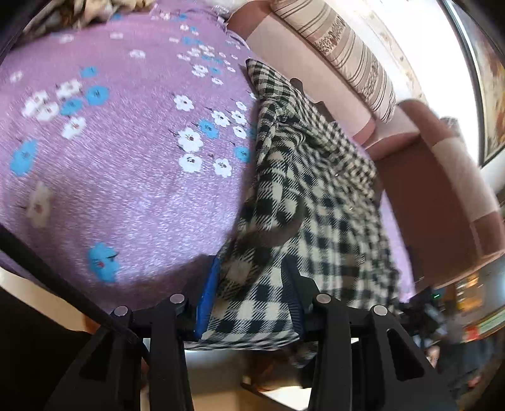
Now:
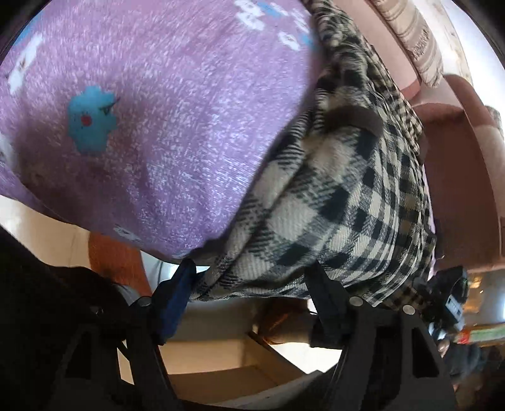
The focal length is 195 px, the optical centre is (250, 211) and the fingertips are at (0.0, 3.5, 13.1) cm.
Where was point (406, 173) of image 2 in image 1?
[344, 237]
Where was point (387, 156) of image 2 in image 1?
[319, 232]
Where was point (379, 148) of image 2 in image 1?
[305, 232]
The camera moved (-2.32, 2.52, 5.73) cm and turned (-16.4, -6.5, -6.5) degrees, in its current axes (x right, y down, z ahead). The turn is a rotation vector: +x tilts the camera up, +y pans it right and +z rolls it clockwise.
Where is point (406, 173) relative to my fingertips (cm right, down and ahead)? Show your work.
Match in image 1: (344, 237)
Lens distortion: too large to triangulate
Depth by eye ~ 16.3 cm
Right of the camera ~ 17.5 cm
Down from the camera ~ -4.3 cm
From the fingertips = (right, down, depth) - fingertips = (17.5, -4.3, 16.3) - (0.0, 3.5, 13.1) = (17.5, -7.8, 3.2) cm
If I closed now, would that point be between the fingertips? no
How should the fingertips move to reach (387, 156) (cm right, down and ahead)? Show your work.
Match in image 1: (319, 232)
Lens distortion: too large to triangulate
Depth by eye ~ 13.7 cm
Right of the camera ~ 12.2 cm
Down from the camera ~ -4.9 cm
From the fingertips = (right, down, depth) - fingertips = (12.2, -4.9, 13.7) - (0.0, 3.5, 13.1) = (12.2, -8.4, 0.6) cm
If I closed now, would that point be between the fingertips? no
